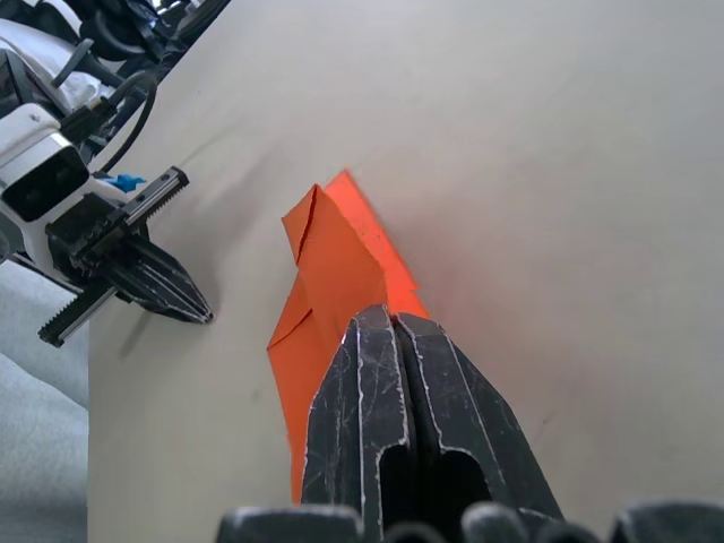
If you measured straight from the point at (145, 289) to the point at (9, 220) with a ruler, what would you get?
80 mm
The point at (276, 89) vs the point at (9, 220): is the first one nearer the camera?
No
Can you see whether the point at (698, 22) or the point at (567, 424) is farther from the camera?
The point at (698, 22)
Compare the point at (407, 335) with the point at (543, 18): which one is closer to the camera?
The point at (407, 335)
